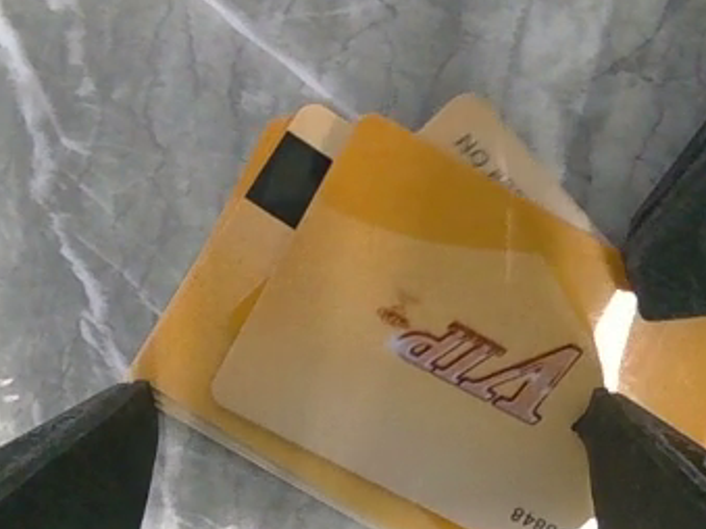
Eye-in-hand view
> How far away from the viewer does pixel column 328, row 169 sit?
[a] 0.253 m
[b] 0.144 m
[b] 0.144 m
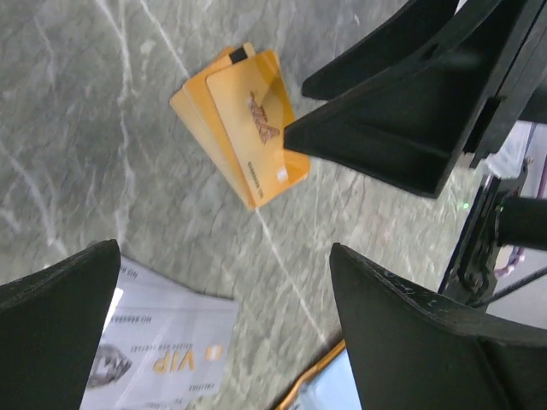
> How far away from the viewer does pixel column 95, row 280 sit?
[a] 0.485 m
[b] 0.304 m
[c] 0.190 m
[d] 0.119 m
[d] 0.119 m
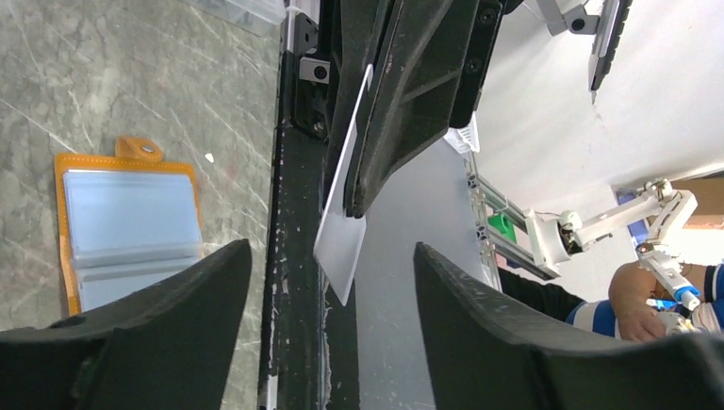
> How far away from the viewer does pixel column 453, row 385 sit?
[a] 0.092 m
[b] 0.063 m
[a] 0.092 m
